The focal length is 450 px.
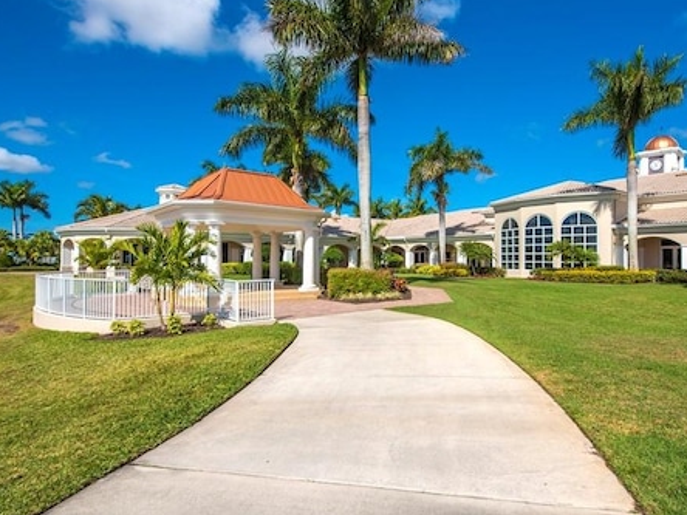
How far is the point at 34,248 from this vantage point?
5098 cm

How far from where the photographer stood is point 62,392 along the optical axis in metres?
7.58

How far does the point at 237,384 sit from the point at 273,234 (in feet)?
49.6

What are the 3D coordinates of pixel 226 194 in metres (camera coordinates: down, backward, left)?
(-2.43, -17.46, 4.33)

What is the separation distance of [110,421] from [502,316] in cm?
1025

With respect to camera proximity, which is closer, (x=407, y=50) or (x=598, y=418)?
(x=598, y=418)

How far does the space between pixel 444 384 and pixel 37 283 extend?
13.9 meters

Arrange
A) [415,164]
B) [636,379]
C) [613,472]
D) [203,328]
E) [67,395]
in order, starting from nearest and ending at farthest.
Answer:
[613,472] < [636,379] < [67,395] < [203,328] < [415,164]

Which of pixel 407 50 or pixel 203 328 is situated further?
pixel 407 50

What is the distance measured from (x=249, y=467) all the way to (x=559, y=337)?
7627 millimetres

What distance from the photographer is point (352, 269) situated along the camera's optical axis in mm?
17557

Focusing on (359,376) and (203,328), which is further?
(203,328)

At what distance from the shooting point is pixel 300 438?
4.70 meters

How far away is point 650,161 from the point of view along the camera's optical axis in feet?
146

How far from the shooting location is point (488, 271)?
3210 cm

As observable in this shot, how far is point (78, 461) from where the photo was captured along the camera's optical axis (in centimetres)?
452

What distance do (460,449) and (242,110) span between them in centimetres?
2324

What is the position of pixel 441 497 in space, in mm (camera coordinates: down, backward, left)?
(1841, -3411, -769)

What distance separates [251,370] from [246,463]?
3216 mm

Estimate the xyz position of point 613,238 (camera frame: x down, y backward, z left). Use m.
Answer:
(-1.20, -26.86, -17.21)

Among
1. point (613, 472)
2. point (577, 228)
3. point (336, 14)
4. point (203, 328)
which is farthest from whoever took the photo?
point (577, 228)

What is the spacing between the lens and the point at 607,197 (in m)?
27.0

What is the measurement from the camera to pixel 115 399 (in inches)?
260
